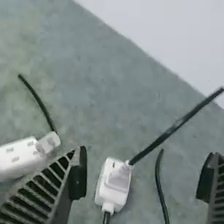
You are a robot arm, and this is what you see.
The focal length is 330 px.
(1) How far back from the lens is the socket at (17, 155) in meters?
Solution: Around 0.330 meters.
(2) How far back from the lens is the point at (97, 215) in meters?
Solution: Around 0.333 meters.
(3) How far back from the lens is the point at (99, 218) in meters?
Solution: Around 0.331 meters.
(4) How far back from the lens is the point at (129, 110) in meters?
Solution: Around 0.488 meters.
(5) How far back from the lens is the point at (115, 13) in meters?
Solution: Around 0.632 meters.
